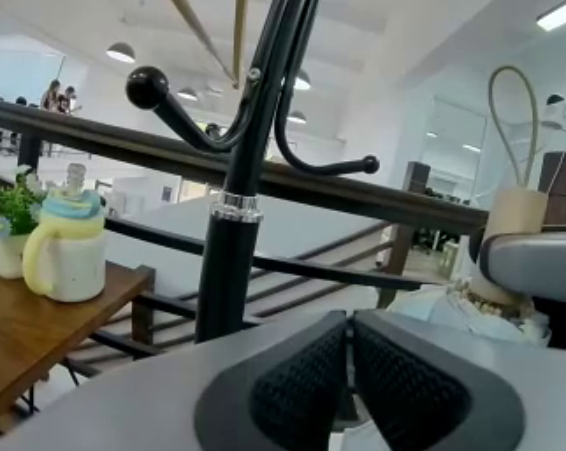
[request] Find the depth of point (489, 279).
a. 0.05 m b. 0.10 m c. 0.02 m
[reply] b
[request] Find the depth of point (153, 9).
a. 37.38 m b. 7.85 m c. 3.60 m d. 17.13 m
[reply] c
[request] Find the depth of point (262, 288).
a. 4.71 m b. 2.25 m
[reply] b
[request] Find the depth of point (464, 155).
a. 0.58 m b. 0.99 m c. 2.84 m d. 1.68 m
[reply] c
[request] Find the depth of point (294, 213).
a. 2.13 m b. 1.03 m c. 0.50 m
[reply] a
